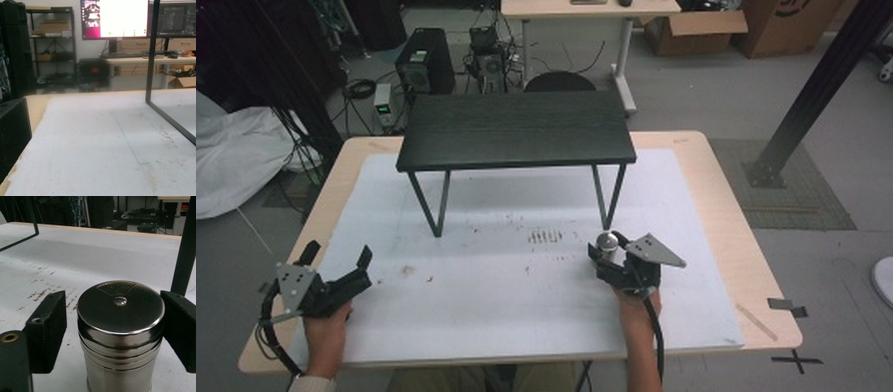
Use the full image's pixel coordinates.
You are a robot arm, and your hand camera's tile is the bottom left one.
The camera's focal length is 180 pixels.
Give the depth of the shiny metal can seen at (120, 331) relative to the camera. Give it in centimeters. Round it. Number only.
6
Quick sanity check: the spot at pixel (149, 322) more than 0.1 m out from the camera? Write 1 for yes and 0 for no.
0
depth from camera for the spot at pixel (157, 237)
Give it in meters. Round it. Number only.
0.38
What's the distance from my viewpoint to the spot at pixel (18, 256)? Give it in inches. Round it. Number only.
14
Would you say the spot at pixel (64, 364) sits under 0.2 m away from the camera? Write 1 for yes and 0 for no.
1
